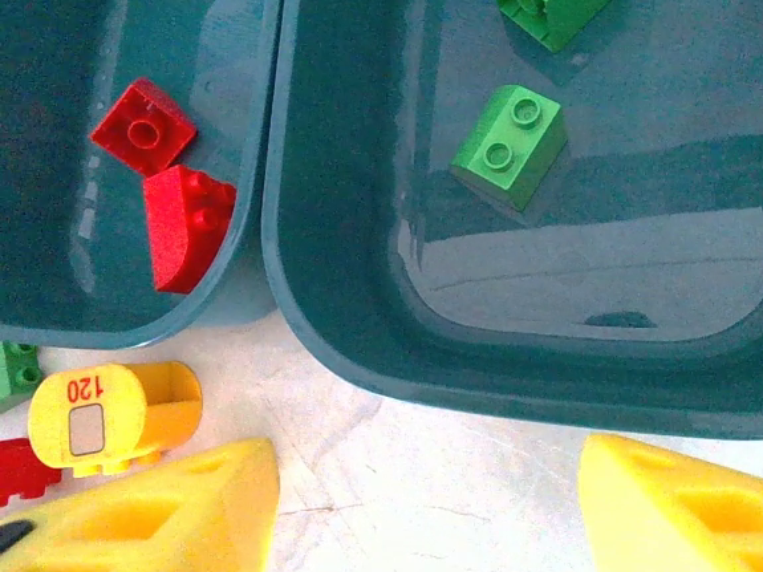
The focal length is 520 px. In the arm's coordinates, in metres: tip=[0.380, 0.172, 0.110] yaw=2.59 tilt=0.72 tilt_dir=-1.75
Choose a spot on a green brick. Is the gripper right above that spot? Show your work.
Green brick: at (518, 138)
Going straight down, the gripper lands at: (512, 418)
Error right in the picture ≈ 0.012 m
Error up in the picture ≈ 0.088 m
Picture right, in the arm's axes = (cos(yaw), sin(yaw)) = (cos(2.59), sin(2.59)) = (-0.852, 0.524)
Picture up, in the arm's axes = (-sin(yaw), cos(yaw)) = (-0.524, -0.852)
Move = error right × picture right + error up × picture up = 0.012 × (-0.852, 0.524) + 0.088 × (-0.524, -0.852) = (-0.056, -0.069) m
Target = tip + move = (0.380, 0.172) + (-0.056, -0.069) = (0.324, 0.103) m
Length of the move = √((-0.056)² + (-0.069)²) = 0.089 m
Lined up (within 0.02 m)? 0.089 ≥ 0.02, so no
